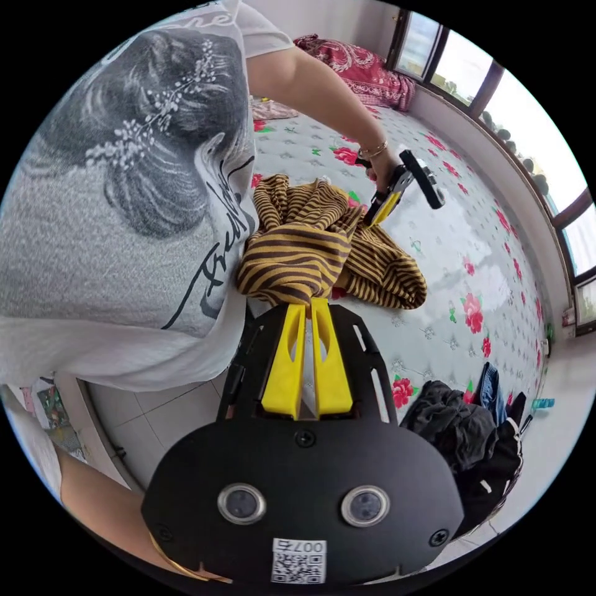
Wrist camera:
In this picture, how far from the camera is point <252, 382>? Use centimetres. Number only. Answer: 6.6
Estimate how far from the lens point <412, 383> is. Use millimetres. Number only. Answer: 328
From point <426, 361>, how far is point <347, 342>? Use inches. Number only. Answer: 15.8
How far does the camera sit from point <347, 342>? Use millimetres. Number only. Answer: 82
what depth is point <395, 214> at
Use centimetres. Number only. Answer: 41.7
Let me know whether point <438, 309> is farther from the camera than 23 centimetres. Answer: yes
